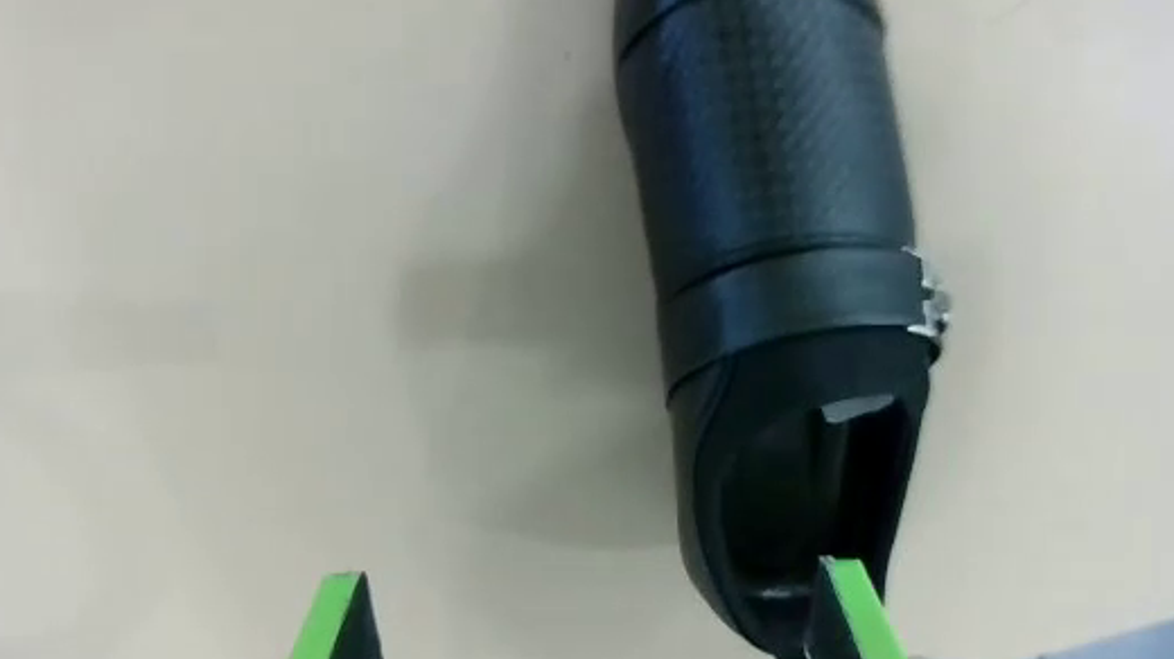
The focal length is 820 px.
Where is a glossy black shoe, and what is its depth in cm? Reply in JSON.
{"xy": [800, 314], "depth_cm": 19.8}
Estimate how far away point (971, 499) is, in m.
0.338
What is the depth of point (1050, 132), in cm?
27.3
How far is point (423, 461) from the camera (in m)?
0.304
